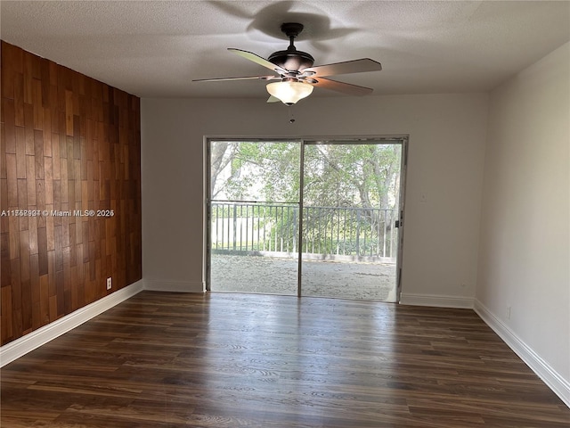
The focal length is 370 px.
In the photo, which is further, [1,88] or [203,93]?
[203,93]

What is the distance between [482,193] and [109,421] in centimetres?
402

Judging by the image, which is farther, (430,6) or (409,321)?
(409,321)

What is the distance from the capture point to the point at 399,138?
433 centimetres

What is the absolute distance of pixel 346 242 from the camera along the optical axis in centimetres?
456

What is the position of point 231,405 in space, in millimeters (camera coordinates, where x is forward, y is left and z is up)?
(2332, 336, -1190)

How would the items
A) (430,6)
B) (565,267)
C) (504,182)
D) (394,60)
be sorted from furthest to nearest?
(504,182), (394,60), (565,267), (430,6)

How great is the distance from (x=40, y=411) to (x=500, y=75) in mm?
4343

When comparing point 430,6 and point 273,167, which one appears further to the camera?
point 273,167

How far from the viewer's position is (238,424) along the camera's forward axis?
215cm

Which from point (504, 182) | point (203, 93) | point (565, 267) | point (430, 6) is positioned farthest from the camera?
point (203, 93)

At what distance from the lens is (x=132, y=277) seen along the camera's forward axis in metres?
4.54

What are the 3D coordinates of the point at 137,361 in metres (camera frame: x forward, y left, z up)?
(2.86, 1.12, -1.12)

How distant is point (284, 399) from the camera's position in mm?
2395

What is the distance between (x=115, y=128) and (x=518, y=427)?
431 centimetres

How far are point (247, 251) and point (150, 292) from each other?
1.31 metres

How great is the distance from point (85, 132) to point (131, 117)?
884mm

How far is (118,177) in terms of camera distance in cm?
418

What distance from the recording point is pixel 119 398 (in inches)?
94.0

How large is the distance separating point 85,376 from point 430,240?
3596 millimetres

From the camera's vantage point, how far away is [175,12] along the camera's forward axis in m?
2.19

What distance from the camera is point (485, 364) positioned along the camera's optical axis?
2.93 m

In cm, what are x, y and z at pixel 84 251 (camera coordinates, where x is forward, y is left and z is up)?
(363, 195, -36)
